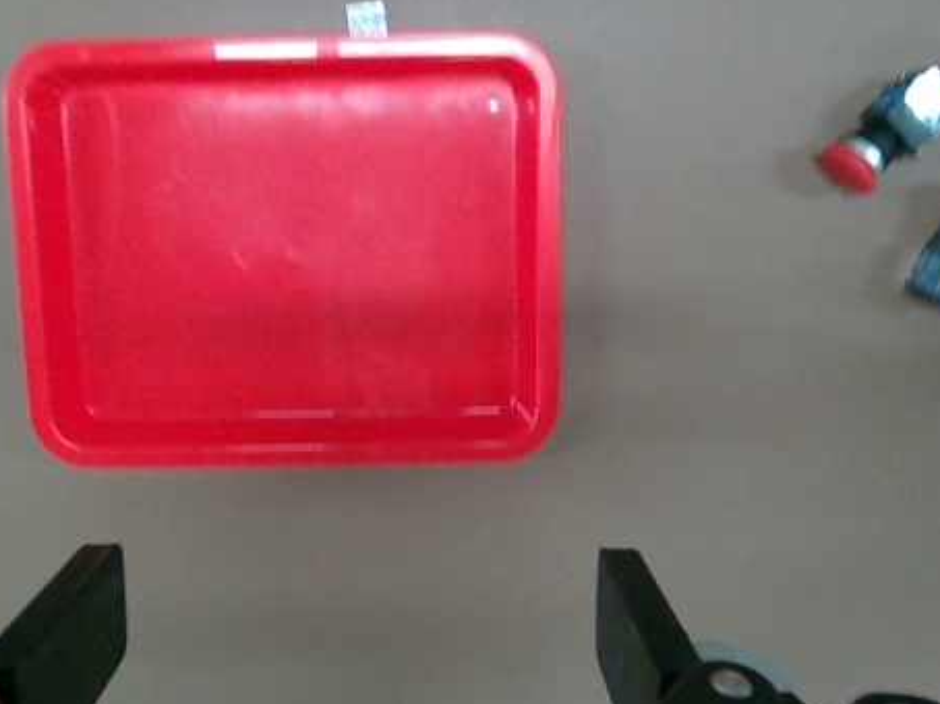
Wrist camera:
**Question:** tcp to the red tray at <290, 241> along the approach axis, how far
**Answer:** Estimated 355 millimeters.

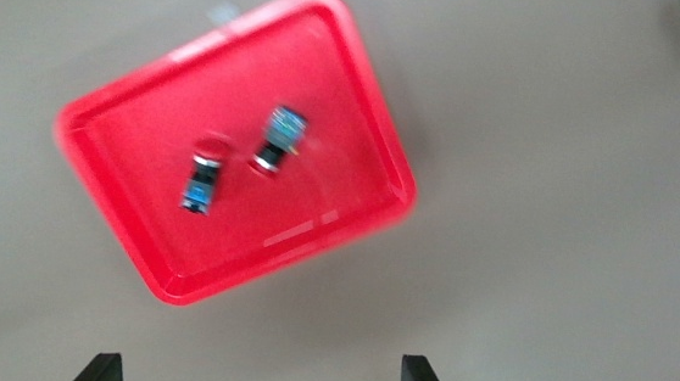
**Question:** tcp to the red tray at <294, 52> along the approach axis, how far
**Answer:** Estimated 352 millimeters.

